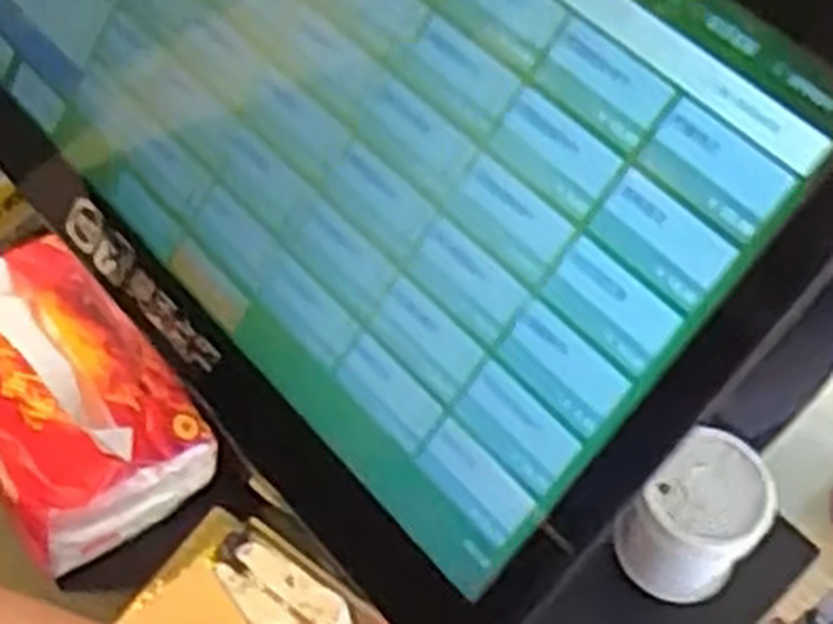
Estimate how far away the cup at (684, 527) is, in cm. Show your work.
Opposite edges: (753, 450), (637, 589)
True size: about 8.1 cm
Apparent size = sqrt((753 - 637)^2 + (589 - 450)^2) = 181 px
Focal length: about 1200 px
Depth = focal length * true size / apparent size = 1200 * 8.1 / 181 = 53.7 cm
